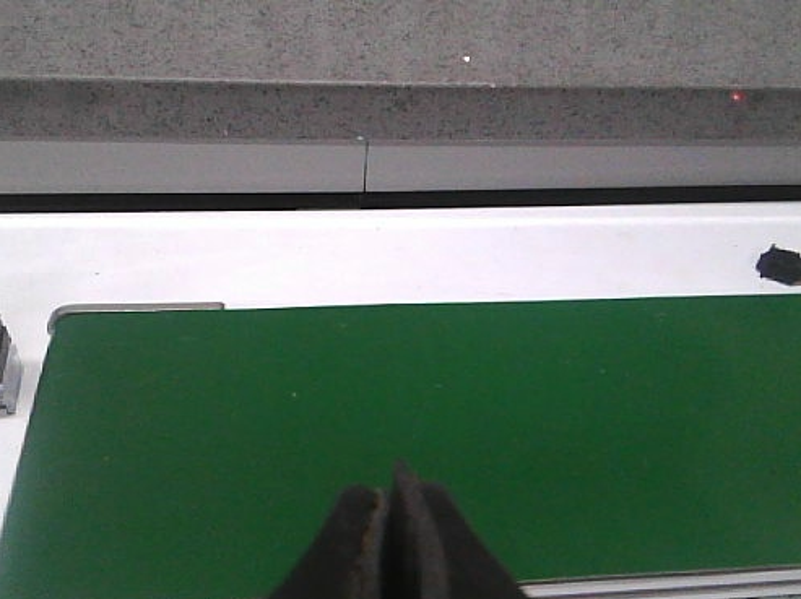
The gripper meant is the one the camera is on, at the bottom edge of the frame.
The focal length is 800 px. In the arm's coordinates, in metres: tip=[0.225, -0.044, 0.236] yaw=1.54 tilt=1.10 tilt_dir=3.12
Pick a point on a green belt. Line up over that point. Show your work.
Green belt: pixel (434, 439)
Spot straight below the gripper: below the image
Gap right in the image ≈ 0.023 m
Gap up in the image ≈ 0.149 m
Image right, in the arm's axes = (cos(yaw), sin(yaw)) = (cos(1.54), sin(1.54)) = (0.031, 1.000)
Image up, in the arm's axes = (-sin(yaw), cos(yaw)) = (-1.000, 0.031)
Move = gap right × image right + gap up × image up = 0.023 × (0.031, 1.000) + 0.149 × (-1.000, 0.031) = (-0.148, 0.028) m
New position = tip + move = (0.225, -0.044) + (-0.148, 0.028) = (0.077, -0.016) m
Distance to move = √((-0.148)² + 0.028²) = 0.151 m
Lined up to begin with (within 0.02 m)? 0.151 ≥ 0.02, so no
